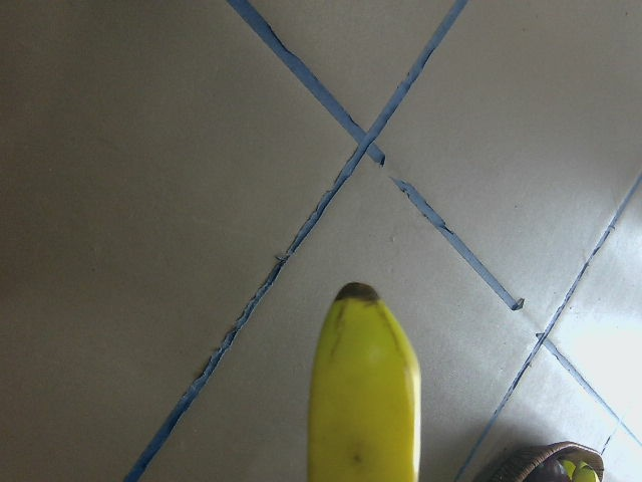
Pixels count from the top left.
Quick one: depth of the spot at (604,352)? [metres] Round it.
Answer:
The camera is 0.71 m from the spot at (604,352).
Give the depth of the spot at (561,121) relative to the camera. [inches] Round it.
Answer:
Somewhere near 19 in.
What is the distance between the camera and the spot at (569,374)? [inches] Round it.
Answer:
It's about 26 in away.
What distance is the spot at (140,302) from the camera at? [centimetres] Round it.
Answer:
The depth is 30 cm.
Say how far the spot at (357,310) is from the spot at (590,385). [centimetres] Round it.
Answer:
roughly 70 cm
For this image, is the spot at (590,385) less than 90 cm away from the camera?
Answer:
Yes.
